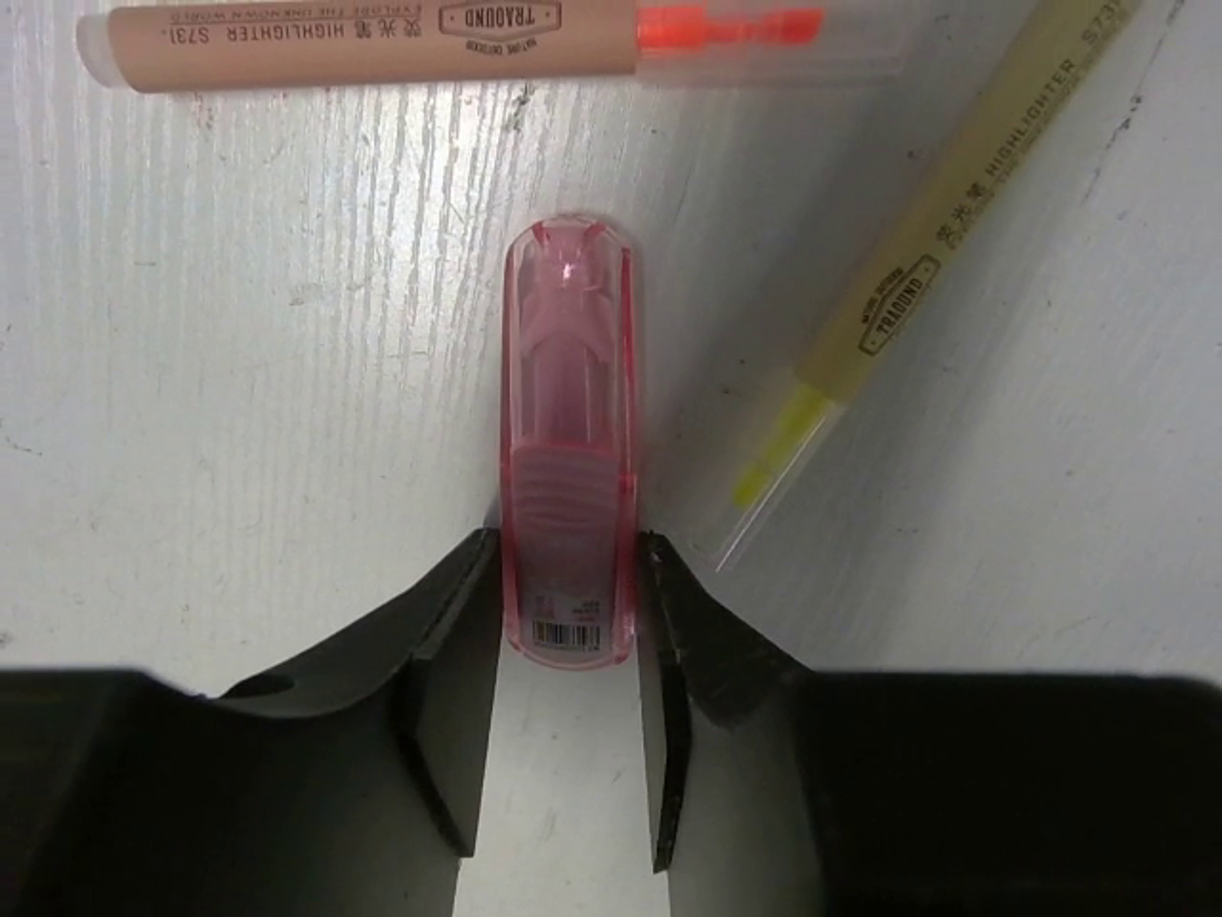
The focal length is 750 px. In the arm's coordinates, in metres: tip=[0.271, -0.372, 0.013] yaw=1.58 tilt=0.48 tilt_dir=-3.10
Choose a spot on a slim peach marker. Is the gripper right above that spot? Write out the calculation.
Slim peach marker: pixel (333, 42)
Where the gripper would land: (569, 549)
Offset right in the image ≈ -0.032 m
Offset up in the image ≈ 0.088 m
Image right, in the arm's axes = (cos(yaw), sin(yaw)) = (cos(1.58), sin(1.58)) = (-0.009, 1.000)
Image up, in the arm's axes = (-sin(yaw), cos(yaw)) = (-1.000, -0.009)
Move = offset right × image right + offset up × image up = -0.032 × (-0.009, 1.000) + 0.088 × (-1.000, -0.009) = (-0.088, -0.033) m
Goal = tip + move = (0.271, -0.372) + (-0.088, -0.033) = (0.183, -0.405) m
Length of the move = √((-0.088)² + (-0.033)²) = 0.094 m
Lined up (within 0.02 m)? 0.094 ≥ 0.02, so no
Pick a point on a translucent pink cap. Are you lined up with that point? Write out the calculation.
Translucent pink cap: pixel (569, 377)
Where the gripper would land: (569, 549)
Offset right in the image ≈ 0.001 m
Offset up in the image ≈ 0.039 m
Image right, in the arm's axes = (cos(yaw), sin(yaw)) = (cos(1.58), sin(1.58)) = (-0.009, 1.000)
Image up, in the arm's axes = (-sin(yaw), cos(yaw)) = (-1.000, -0.009)
Move = offset right × image right + offset up × image up = 0.001 × (-0.009, 1.000) + 0.039 × (-1.000, -0.009) = (-0.039, 0.001) m
Goal = tip + move = (0.271, -0.372) + (-0.039, 0.001) = (0.232, -0.371) m
Length of the move = √((-0.039)² + 0.001²) = 0.039 m
Lined up (within 0.02 m)? 0.039 ≥ 0.02, so no
